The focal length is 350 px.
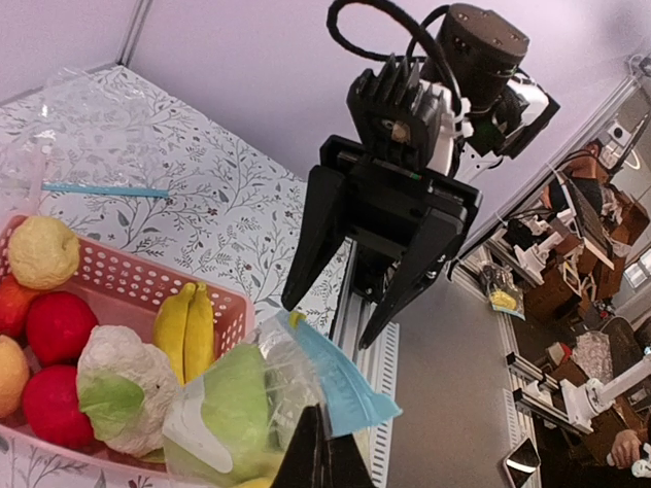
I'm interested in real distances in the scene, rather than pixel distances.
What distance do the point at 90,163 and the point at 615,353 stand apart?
6.436ft

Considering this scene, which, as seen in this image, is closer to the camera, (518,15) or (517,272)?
(518,15)

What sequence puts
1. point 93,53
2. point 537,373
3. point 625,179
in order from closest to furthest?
point 93,53
point 537,373
point 625,179

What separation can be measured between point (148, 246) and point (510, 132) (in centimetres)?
44.9

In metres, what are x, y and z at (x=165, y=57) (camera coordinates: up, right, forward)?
(0.464, -0.397, 0.727)

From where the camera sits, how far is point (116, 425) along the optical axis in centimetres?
19.0

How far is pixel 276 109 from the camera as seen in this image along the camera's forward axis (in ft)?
2.497

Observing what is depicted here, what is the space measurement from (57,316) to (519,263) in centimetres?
147.5

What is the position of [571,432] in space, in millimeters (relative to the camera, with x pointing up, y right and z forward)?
(-551, 716, 748)

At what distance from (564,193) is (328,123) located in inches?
22.21

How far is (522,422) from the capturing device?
65.2 centimetres

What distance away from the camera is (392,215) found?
21.9 centimetres

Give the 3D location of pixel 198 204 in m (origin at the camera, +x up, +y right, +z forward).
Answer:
(0.065, -0.210, 0.552)

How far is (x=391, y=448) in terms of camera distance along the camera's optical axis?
0.440 metres

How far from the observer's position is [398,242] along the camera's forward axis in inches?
8.81

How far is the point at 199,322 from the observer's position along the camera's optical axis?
0.354 metres

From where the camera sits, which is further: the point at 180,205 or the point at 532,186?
the point at 532,186

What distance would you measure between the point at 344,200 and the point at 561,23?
2.391ft

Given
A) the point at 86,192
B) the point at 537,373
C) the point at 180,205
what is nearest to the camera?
the point at 86,192

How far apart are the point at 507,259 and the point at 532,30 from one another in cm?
90.7

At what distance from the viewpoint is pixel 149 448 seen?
0.748ft

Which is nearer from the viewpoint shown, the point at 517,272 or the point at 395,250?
the point at 395,250

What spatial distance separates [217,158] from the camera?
662 millimetres
